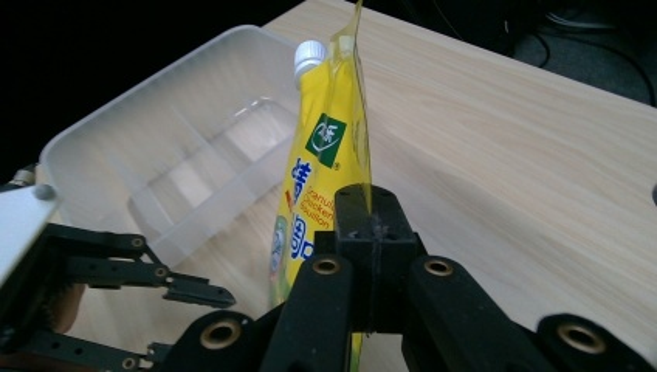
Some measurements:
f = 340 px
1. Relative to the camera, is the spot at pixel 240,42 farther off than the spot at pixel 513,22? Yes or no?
No
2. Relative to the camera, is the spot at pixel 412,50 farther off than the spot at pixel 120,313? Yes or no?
Yes
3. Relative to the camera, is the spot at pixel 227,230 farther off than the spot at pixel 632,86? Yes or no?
No
